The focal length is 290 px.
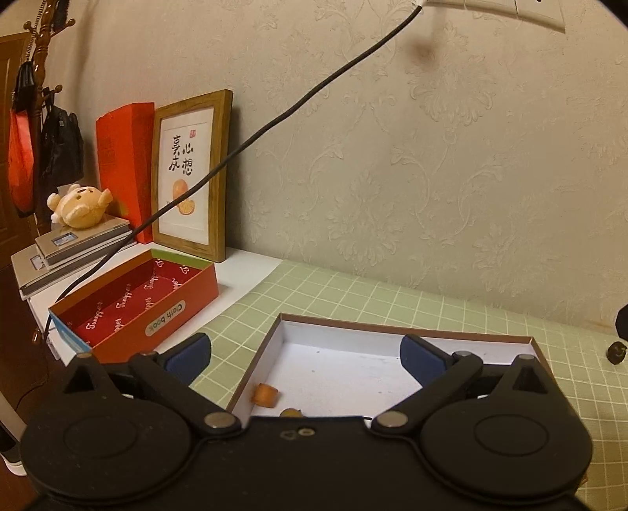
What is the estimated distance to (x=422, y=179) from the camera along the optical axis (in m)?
0.421

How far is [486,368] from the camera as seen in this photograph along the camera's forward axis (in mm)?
85

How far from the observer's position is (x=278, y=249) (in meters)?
0.602

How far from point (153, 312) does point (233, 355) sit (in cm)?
11.7

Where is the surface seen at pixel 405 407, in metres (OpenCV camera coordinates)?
(0.024, 0.035, 0.065)

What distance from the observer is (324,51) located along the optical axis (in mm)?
396

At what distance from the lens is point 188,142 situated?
21.28 inches

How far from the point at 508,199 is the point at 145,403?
0.483 metres

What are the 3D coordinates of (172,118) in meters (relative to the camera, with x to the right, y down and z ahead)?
(-0.310, -0.337, 0.550)

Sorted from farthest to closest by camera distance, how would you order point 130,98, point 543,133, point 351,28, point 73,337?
1. point 130,98
2. point 351,28
3. point 543,133
4. point 73,337

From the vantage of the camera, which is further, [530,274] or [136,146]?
[136,146]

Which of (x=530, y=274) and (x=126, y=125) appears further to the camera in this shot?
(x=126, y=125)

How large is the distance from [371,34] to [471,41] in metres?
0.161

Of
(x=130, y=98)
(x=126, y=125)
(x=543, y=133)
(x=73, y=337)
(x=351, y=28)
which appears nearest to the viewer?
(x=73, y=337)

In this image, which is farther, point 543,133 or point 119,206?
point 119,206

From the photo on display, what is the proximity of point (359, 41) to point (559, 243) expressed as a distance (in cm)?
45.8

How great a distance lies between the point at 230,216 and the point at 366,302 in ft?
1.192

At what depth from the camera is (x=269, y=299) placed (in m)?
0.445

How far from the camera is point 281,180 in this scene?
53.6 centimetres

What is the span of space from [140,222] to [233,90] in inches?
15.56

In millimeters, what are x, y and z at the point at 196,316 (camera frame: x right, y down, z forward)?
(-171, 74, 414)

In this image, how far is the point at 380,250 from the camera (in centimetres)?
50.2

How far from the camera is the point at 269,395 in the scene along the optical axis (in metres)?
0.271
